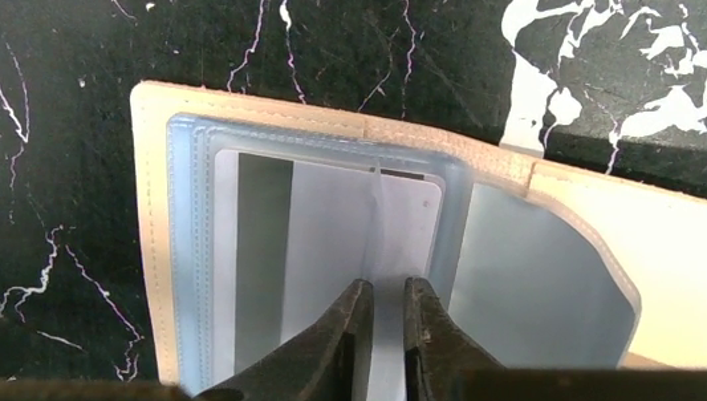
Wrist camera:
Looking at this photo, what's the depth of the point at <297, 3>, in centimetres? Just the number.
13.5
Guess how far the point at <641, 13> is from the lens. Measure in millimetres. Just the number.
120
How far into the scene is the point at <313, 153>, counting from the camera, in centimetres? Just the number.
14.8
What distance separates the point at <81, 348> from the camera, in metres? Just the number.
0.198
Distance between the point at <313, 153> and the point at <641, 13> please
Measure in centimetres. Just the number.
8.2
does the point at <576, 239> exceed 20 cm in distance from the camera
Nope
